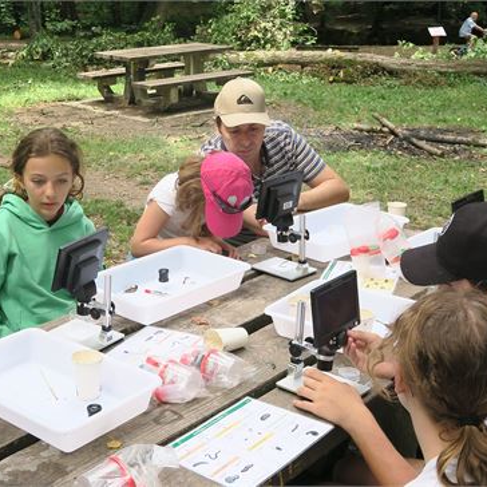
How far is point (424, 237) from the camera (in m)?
3.062
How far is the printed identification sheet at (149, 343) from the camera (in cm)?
213.7
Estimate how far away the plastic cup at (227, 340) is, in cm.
216.0
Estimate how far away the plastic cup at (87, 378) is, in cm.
180.9
